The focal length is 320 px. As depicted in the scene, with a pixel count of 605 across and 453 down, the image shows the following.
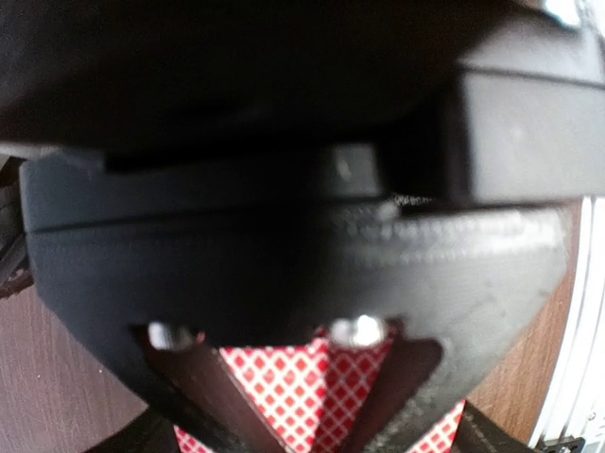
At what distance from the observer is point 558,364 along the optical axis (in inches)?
8.24

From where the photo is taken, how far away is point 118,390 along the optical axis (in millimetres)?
233

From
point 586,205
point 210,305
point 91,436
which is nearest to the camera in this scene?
point 210,305

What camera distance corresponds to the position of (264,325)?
3.7 cm

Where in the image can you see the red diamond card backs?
(285, 397)

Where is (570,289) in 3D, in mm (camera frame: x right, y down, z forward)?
(224, 46, 209)

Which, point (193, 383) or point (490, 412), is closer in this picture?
point (193, 383)

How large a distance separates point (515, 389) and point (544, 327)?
0.059 m

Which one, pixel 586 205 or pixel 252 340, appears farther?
pixel 586 205

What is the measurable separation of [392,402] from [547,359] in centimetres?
26.6

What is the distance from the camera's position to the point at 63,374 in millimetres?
237

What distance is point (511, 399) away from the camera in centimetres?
21.3

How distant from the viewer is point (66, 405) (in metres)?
0.238

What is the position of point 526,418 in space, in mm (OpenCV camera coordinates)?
(197, 167, 212)

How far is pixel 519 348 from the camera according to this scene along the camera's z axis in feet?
0.699

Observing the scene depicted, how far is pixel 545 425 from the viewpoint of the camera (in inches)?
8.26

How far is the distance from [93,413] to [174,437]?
288 millimetres
